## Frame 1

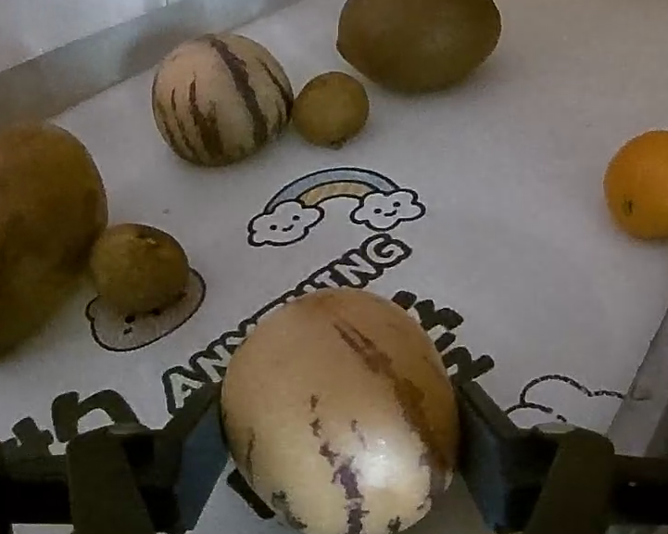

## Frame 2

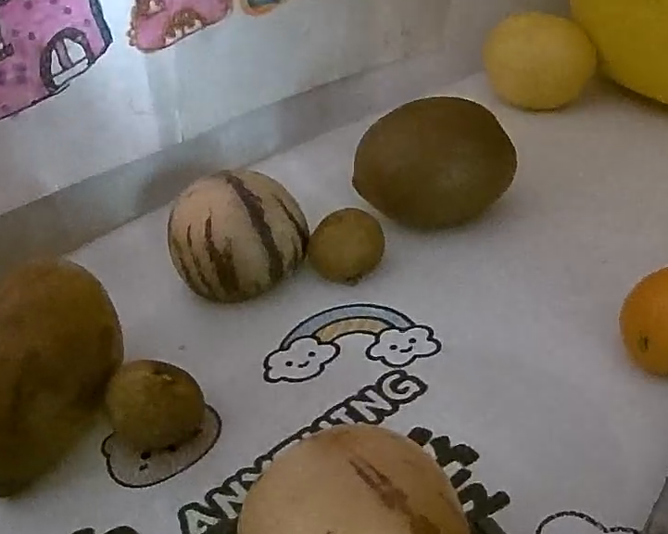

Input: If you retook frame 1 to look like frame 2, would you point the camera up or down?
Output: Up
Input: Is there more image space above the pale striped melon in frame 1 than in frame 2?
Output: No
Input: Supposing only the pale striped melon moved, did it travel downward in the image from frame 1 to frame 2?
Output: Yes
